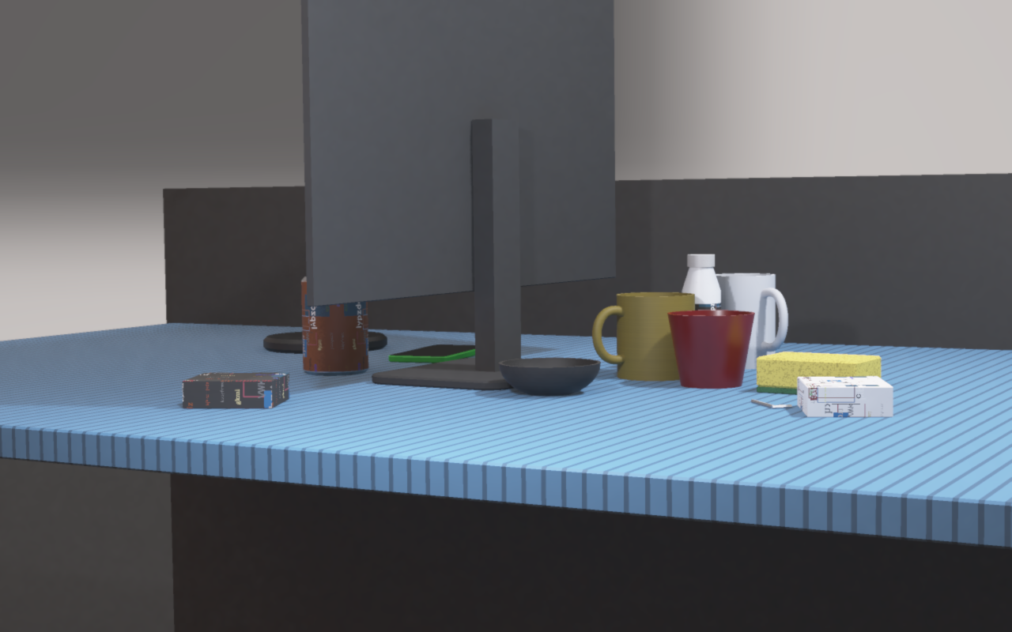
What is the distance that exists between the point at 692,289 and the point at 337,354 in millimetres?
399

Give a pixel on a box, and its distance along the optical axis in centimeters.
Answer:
(844, 396), 143.7 centimeters

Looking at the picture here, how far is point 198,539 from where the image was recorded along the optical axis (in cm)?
270.2

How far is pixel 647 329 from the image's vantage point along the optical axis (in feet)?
5.720

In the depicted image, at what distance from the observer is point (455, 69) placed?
1.729m

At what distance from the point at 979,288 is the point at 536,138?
0.611 meters

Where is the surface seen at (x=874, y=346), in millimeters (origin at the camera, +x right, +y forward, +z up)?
(475, 2124, -39)

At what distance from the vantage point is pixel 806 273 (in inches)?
85.37

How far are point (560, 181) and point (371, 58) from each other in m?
0.392

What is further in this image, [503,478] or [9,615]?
[9,615]

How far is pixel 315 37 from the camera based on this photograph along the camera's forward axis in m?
1.525

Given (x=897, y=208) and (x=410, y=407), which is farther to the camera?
(x=897, y=208)

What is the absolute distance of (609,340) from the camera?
88.77 inches

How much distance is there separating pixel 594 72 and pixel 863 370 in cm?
58.4

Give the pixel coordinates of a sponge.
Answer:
(794,365)

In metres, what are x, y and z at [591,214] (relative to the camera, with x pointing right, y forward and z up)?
(0.104, 1.996, 0.123)

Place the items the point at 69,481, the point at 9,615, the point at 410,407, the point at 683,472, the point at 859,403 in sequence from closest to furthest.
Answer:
the point at 683,472 < the point at 859,403 < the point at 410,407 < the point at 9,615 < the point at 69,481

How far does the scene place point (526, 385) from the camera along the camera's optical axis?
160.6cm

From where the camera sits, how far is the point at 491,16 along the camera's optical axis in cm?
178.7
